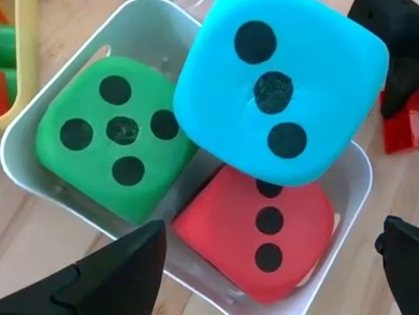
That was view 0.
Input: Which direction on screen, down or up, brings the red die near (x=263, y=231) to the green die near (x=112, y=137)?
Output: up
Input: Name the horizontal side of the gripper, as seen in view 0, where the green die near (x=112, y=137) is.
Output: left
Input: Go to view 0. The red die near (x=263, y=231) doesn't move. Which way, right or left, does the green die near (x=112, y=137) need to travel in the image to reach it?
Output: right
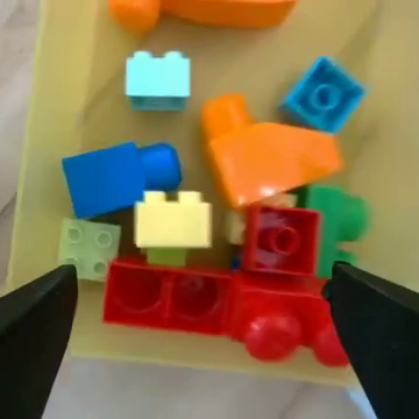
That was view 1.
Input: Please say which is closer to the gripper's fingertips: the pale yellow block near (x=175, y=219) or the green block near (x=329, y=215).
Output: the pale yellow block
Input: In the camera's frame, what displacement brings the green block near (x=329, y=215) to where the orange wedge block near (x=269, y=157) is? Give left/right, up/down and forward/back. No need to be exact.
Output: 3 cm to the left, then 3 cm up, then 0 cm back
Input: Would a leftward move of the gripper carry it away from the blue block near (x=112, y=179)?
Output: nope
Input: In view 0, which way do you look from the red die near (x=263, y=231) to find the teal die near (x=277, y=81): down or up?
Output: up
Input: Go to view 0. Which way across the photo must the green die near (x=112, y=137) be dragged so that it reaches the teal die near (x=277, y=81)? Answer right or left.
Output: right
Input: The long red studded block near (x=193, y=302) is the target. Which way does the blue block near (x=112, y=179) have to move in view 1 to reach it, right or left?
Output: right
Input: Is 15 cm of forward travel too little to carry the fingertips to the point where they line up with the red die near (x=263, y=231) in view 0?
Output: nope
